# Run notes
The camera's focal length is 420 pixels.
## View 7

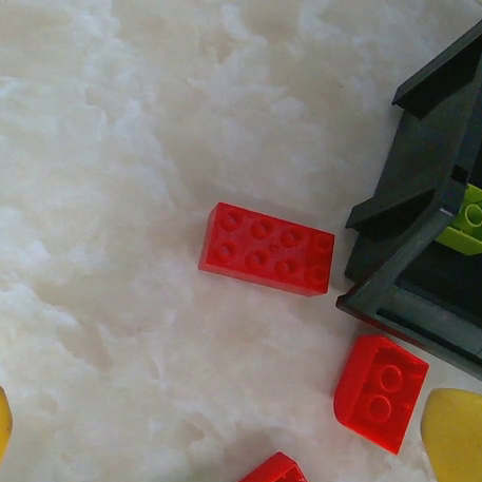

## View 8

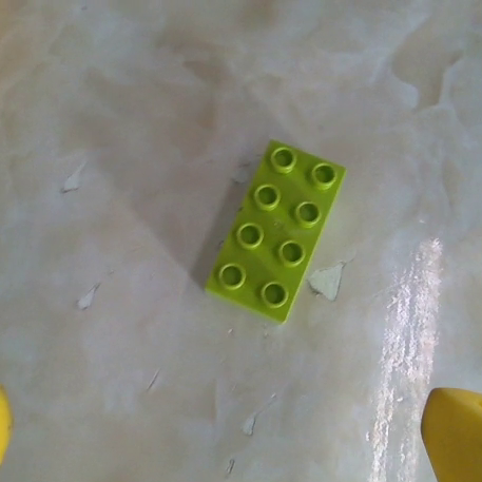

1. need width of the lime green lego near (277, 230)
31 mm wide.
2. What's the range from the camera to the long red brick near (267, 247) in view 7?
About 203 mm.
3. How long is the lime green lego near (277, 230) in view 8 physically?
Estimated 63 mm.
